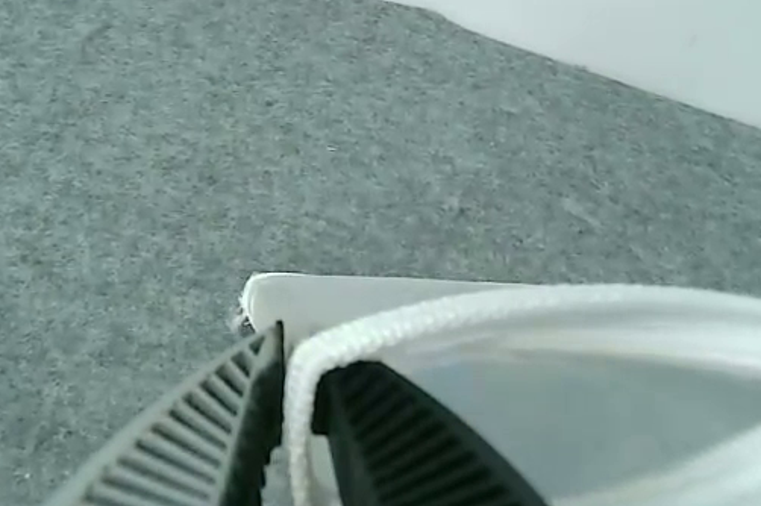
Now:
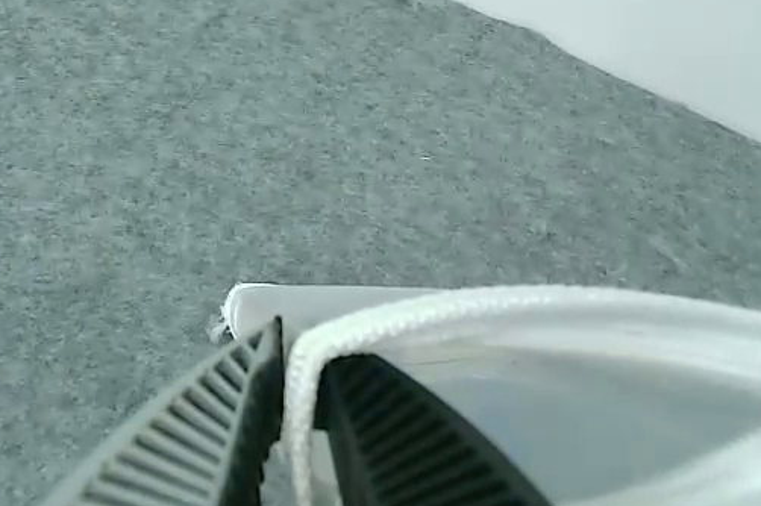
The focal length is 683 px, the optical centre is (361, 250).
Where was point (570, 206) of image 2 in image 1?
[481, 179]
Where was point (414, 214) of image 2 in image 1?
[324, 206]
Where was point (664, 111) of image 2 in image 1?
[564, 75]
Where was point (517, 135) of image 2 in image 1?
[422, 115]
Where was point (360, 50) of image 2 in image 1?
[254, 47]
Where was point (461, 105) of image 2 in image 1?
[363, 91]
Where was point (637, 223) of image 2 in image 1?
[548, 188]
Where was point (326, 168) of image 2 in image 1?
[230, 171]
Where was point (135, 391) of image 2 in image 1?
[45, 426]
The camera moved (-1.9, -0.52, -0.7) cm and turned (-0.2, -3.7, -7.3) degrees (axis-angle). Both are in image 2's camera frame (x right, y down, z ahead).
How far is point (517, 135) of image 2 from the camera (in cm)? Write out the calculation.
Match in image 1: (422, 115)
Lens distortion: small
With the camera's turn undone = (422, 115) rotated by (0.2, 3.7, 7.3) degrees = (484, 123)
Disparity in x = 484 − 517 = -33 px
Pixels from centre = 484 − 361 = 123 px
Depth = (focal length × move right − pixels from centre × move ahead) / disparity = (683 × (-1.9) − 123 × (-0.7)) / (-33) = (-1297.7 − (-86.1)) / (-33) = -1211.6 / (-33) = 36.7 cm
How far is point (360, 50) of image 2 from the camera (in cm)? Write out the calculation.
Match in image 1: (254, 47)
Lens distortion: small
With the camera's turn undone = (254, 47) rotated by (0.2, 3.7, 7.3) degrees = (325, 37)
Disparity in x = 325 − 360 = -35 px
Pixels from centre = 325 − 361 = -36 px
Depth = (focal length × move right − pixels from centre × move ahead) / disparity = (683 × (-1.9) − (-36) × (-0.7)) / (-35) = (-1297.7 − 25.2) / (-35) = -1322.9 / (-35) = 37.8 cm
